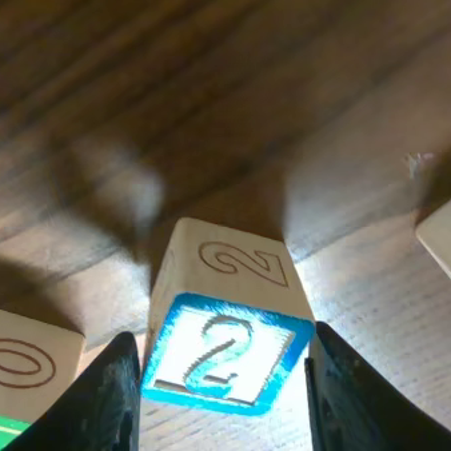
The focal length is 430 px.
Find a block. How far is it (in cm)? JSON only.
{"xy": [231, 312], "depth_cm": 8.5}
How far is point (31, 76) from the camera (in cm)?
9.1
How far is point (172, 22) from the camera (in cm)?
8.8
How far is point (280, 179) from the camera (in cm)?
10.5
